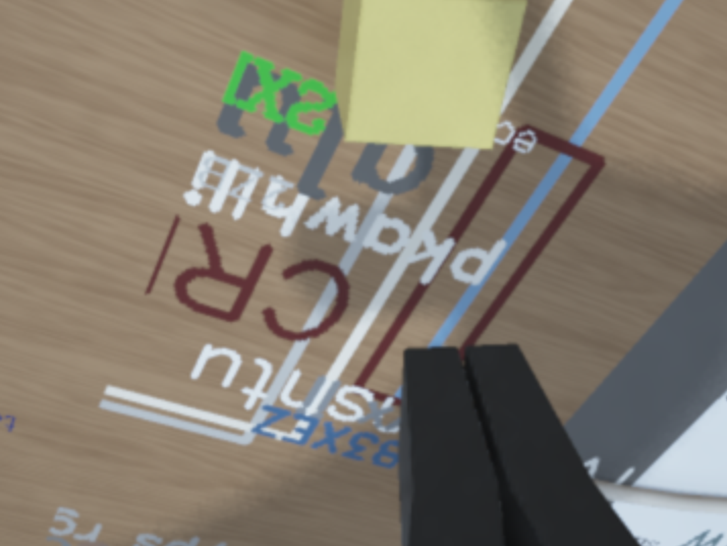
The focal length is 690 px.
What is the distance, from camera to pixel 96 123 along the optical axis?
0.17 meters

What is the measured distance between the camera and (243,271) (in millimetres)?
206

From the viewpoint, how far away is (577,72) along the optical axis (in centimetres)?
18.0

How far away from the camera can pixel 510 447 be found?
0.08 meters

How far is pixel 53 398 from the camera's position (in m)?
0.23

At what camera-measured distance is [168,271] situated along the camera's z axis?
8.01 inches

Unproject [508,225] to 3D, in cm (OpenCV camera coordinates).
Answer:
(4.2, -1.4, 20.7)

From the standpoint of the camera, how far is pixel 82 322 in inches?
8.32

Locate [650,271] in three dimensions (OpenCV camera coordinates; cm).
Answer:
(8.9, -0.1, 22.3)

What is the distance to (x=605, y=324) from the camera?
0.23 metres

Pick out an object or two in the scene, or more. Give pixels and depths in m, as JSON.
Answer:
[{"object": "block", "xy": [424, 51], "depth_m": 0.138}]
